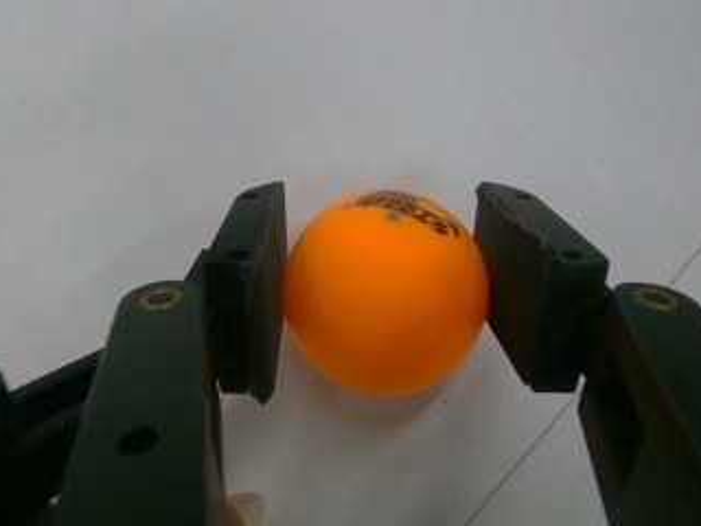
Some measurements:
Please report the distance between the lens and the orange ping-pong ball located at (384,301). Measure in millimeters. It's roughly 79 millimeters from the lens.
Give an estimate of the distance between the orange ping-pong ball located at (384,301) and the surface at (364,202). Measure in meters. It's about 0.020 meters.
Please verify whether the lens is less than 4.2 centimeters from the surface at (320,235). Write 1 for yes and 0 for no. 0
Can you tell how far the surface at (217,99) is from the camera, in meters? Close to 0.125 meters.
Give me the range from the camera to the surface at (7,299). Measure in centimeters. Somewhere near 10.3 centimeters.
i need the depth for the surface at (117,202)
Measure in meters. Roughly 0.113 meters from the viewpoint.
